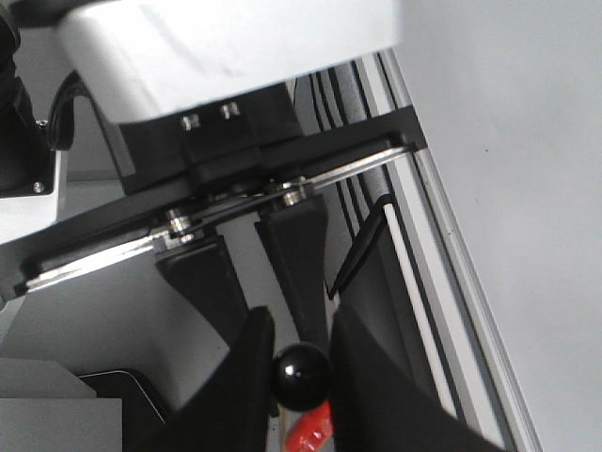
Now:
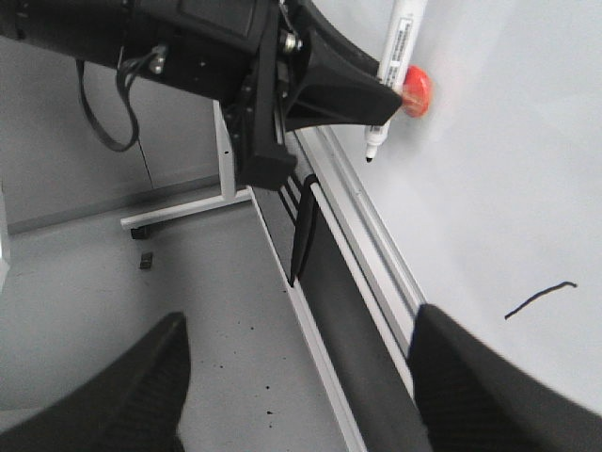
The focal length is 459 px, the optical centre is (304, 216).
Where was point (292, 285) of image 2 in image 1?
[331, 298]
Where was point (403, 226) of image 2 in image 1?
[500, 283]
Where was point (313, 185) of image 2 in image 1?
[387, 206]
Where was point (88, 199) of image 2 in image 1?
hidden
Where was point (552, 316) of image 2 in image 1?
out of view
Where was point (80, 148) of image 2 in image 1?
hidden
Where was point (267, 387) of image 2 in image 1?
hidden
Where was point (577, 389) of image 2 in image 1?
out of view
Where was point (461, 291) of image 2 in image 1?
[564, 377]
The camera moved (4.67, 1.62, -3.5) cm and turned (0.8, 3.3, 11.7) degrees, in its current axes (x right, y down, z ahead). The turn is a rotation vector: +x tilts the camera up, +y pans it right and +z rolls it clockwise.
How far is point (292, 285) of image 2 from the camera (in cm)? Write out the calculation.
Match in image 1: (331, 298)
Lens distortion: small
Without the rotation = (331, 298) rotated by (-0.8, -3.3, -11.7) degrees = (321, 300)
Shift in x = 321 - 292 = 29 px
Pixels from centre = 321 - 304 = 17 px
Depth = (focal length * move right - pixels from centre * move ahead) / shift = (459 * 4.67 - 17 * (-3.5)) / 29 = (2143.53 - (-59.5)) / 29 = 2203.03 / 29 = 76.0 cm
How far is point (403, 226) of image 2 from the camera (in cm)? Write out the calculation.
Match in image 1: (500, 283)
Lens distortion: small
Without the rotation = (500, 283) rotated by (-0.8, -3.3, -11.7) degrees = (480, 250)
Shift in x = 480 - 403 = 77 px
Pixels from centre = 480 - 304 = 176 px
Depth = (focal length * move right - pixels from centre * move ahead) / shift = (459 * 4.67 - 176 * (-3.5)) / 77 = (2143.53 - (-616)) / 77 = 2759.53 / 77 = 35.8 cm
